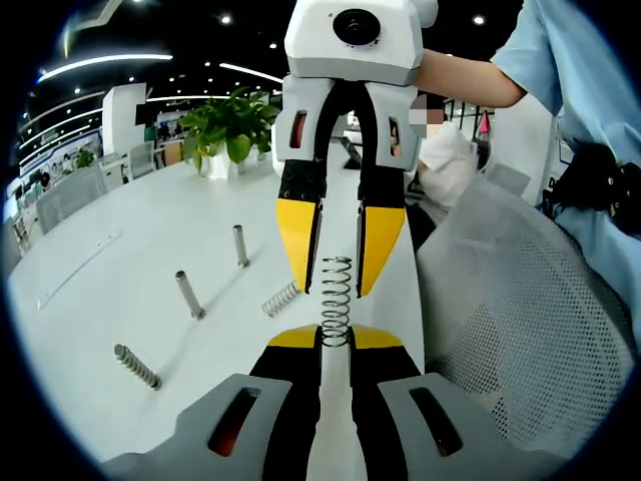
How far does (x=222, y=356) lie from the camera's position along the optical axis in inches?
6.02

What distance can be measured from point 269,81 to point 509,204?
653.8cm

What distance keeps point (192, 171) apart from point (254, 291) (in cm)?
78.8

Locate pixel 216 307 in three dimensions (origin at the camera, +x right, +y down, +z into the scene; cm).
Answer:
(-12.5, 8.1, 20.2)

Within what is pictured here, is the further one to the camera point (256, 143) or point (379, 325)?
point (256, 143)

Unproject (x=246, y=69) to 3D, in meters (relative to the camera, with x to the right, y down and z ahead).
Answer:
(-2.163, -4.312, 4.015)

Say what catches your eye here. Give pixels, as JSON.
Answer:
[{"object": "held spring", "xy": [337, 292]}]

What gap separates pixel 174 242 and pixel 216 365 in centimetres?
25.3

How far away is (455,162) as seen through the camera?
29.61 inches

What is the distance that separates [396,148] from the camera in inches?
4.14

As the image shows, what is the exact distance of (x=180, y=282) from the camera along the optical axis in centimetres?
15.7

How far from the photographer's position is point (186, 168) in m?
0.808

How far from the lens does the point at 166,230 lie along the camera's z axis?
327mm

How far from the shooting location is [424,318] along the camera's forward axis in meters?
0.230

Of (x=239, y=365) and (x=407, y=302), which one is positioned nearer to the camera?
(x=239, y=365)

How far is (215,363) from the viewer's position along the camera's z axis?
14.5 centimetres

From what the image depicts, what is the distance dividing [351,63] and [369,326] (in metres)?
0.220

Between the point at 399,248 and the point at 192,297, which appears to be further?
the point at 399,248
